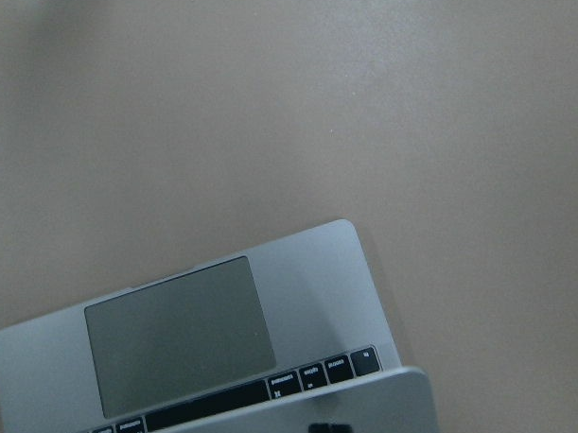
What's the range from the camera to point [8, 393]? Spell it out.
Answer: Thirty-four centimetres.
how far is it point [8, 393] to point [469, 276]
Spell it out.
Answer: Thirty-seven centimetres.
Point [156, 284] and point [60, 38]: which one is nearer to the camera?
Answer: Point [156, 284].
Could you estimate how far point [469, 276] is from the camera? Spell it out.
Answer: Thirty-two centimetres.
Estimate the distance between the camera and point [345, 256]. Spell it out.
Answer: Thirty-two centimetres.
